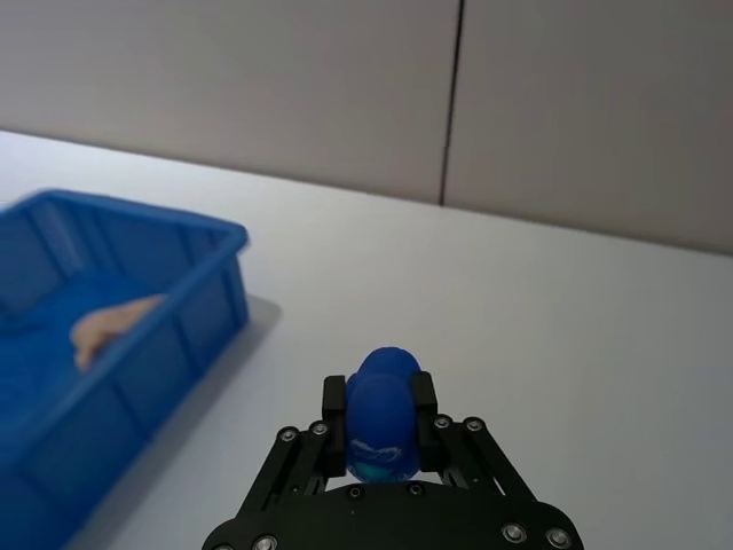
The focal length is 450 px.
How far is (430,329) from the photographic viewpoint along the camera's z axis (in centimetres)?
31.6

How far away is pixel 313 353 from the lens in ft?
0.98

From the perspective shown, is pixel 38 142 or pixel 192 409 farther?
pixel 38 142

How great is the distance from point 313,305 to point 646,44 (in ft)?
1.01

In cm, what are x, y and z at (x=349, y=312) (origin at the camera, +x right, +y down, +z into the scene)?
(-1.1, 2.7, 33.0)

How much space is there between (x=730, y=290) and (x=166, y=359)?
0.40m

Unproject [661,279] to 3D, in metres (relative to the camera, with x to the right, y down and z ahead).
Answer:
(0.238, 0.003, 0.358)

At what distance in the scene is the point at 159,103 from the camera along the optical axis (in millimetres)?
502

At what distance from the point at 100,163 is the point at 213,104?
16.7 centimetres

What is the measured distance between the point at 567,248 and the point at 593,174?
0.07 m

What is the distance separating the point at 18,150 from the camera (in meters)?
0.56

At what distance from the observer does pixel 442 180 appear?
0.44 meters

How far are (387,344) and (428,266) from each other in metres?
0.10

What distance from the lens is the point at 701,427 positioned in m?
0.25

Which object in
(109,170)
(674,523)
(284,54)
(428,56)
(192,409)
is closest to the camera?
(674,523)

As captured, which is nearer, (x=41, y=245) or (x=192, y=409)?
(x=192, y=409)

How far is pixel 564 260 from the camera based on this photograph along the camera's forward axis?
0.38 m

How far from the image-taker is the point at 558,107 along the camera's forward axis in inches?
14.54

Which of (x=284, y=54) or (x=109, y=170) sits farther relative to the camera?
(x=109, y=170)

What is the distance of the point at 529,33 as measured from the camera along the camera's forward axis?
346mm

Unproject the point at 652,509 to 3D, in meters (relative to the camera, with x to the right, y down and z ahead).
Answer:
(0.139, 0.113, 0.215)

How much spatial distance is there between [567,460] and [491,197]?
265mm

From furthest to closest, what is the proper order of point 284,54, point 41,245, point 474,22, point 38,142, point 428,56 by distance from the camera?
point 38,142 → point 284,54 → point 428,56 → point 474,22 → point 41,245
